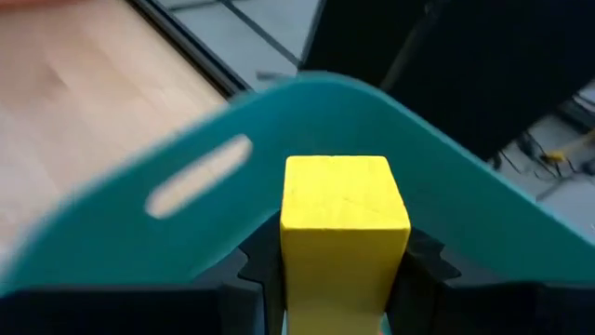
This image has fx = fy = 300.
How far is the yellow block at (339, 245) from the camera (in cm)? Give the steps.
Real size ≈ 3.0 cm
Opposite edges: (281, 245), (405, 245)
Apparent size = 405 − 281 = 124 px
Distance from the camera = focal length × real size ÷ apparent size = 300 × 3.0 ÷ 124 = 7.3 cm
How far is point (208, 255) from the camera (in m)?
0.179
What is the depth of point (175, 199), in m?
0.234
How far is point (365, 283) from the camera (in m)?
0.082
